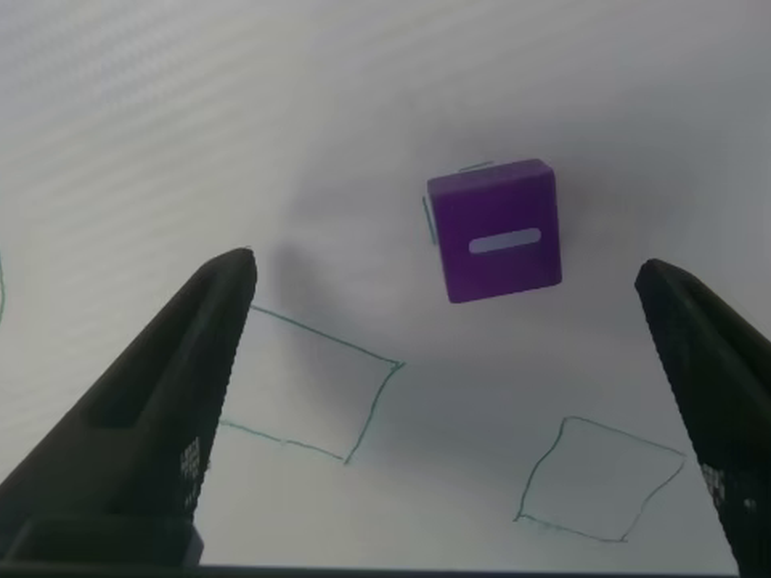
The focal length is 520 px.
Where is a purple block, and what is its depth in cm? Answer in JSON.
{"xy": [493, 203], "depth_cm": 12.3}
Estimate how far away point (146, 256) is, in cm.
14.1
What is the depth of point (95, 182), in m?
0.13
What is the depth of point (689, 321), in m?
0.10
